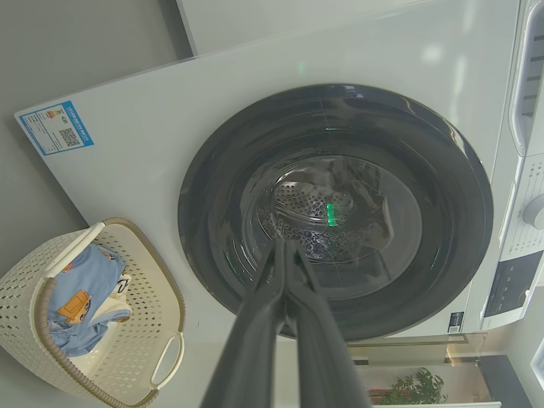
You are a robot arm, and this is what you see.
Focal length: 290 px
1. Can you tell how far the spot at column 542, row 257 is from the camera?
about 18.0 inches
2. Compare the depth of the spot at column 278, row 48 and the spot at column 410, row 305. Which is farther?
the spot at column 410, row 305
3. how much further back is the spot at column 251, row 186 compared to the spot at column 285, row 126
about 3.0 inches
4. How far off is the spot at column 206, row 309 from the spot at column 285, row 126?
about 17.2 inches
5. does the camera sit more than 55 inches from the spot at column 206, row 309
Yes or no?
no
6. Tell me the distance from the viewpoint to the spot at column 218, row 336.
about 26.1 inches
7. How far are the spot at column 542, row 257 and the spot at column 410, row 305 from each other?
about 9.4 inches
